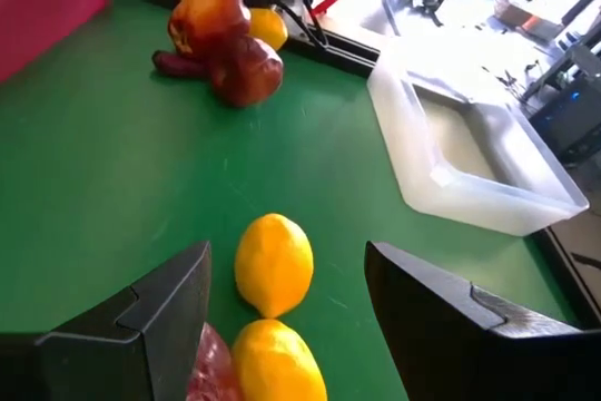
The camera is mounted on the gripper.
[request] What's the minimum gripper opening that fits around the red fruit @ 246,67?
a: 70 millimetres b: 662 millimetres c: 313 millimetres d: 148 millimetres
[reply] a
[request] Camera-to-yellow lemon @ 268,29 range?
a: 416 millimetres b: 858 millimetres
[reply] a
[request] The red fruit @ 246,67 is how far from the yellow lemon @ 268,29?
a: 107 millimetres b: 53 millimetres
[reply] a
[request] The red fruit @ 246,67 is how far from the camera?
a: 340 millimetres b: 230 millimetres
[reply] a
